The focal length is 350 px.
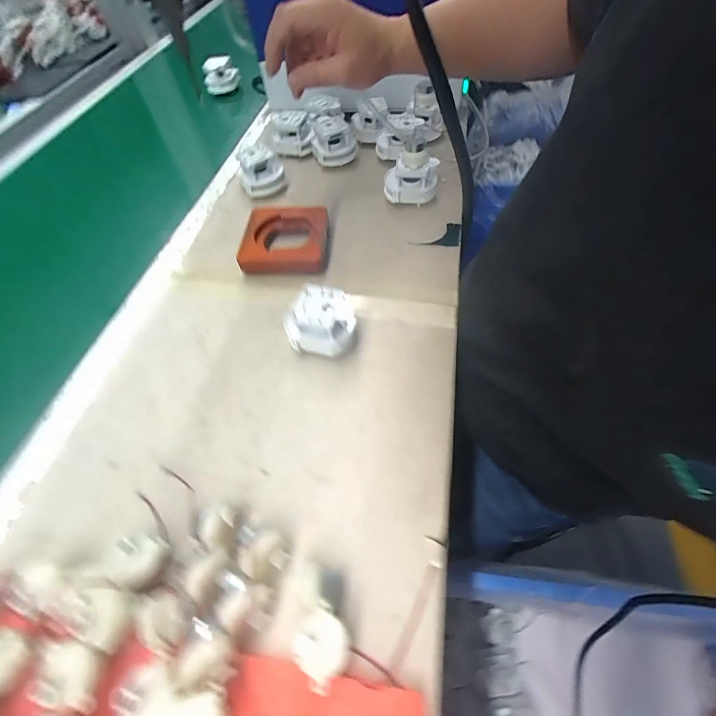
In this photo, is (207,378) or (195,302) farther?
(195,302)

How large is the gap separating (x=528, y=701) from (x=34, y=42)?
152.1 centimetres

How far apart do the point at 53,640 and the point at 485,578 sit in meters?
0.390

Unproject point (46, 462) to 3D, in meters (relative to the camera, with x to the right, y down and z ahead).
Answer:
(-0.279, 0.094, 0.313)

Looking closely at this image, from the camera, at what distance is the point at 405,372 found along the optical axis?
0.351 meters

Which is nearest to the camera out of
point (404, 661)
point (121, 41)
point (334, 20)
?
point (404, 661)

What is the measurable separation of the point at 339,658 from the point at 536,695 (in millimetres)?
516

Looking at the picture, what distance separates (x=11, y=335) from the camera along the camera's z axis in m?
0.737

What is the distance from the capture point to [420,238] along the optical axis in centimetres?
44.8

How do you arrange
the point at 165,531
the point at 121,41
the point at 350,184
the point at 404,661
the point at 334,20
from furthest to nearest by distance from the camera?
the point at 121,41, the point at 350,184, the point at 334,20, the point at 165,531, the point at 404,661

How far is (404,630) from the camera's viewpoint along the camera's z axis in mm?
237

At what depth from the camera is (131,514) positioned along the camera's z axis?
28.9cm

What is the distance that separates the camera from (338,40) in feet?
1.142

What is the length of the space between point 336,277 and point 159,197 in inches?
39.87

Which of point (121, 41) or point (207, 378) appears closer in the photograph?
point (207, 378)

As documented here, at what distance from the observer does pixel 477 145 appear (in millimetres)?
1066

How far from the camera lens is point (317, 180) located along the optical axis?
53.6 cm

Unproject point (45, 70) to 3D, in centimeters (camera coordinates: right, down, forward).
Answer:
(-71.0, -65.4, 79.3)

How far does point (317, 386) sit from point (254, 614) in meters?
0.183

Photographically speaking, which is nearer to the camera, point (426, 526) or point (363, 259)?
point (426, 526)

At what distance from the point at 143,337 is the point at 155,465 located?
0.476ft

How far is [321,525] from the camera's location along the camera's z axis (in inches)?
10.69

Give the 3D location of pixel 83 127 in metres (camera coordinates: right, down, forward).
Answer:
(-0.612, -0.513, 0.776)
